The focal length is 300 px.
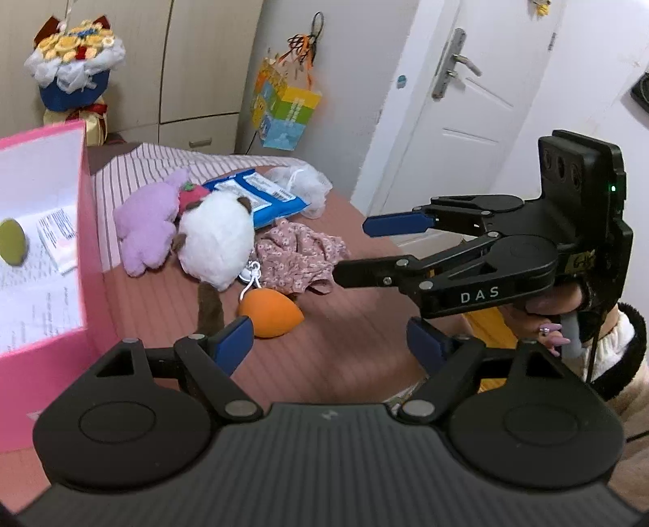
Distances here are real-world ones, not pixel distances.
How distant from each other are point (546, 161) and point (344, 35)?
0.727 meters

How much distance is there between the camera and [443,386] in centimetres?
6.7

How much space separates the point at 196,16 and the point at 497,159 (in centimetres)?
138.7

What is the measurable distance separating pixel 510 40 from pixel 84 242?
122.2 cm

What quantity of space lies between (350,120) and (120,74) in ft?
2.444

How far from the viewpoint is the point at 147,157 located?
1.438 ft

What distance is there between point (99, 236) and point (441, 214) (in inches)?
13.45

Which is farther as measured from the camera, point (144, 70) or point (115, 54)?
point (144, 70)

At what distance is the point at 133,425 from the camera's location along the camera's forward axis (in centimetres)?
4.6

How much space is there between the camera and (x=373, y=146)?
2.412ft

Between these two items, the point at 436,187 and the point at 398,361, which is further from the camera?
the point at 436,187

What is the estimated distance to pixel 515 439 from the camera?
0.145ft

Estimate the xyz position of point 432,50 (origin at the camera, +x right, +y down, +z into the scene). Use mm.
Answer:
(263, -502, 608)

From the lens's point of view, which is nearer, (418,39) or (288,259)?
(288,259)

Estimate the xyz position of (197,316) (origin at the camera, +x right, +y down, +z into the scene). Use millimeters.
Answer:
(-111, 57, 237)

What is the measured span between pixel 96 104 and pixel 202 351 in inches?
32.21

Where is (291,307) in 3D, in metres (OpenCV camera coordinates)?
(-0.029, 0.047, 0.242)

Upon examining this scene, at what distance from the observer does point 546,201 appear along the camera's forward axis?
188mm

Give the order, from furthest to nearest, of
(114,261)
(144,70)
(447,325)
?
(144,70) > (447,325) > (114,261)

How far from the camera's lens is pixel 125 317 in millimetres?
211

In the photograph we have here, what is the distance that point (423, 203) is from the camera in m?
1.081

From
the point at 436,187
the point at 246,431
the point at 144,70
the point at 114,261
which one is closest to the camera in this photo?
the point at 246,431

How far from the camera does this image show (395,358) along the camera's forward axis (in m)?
0.263
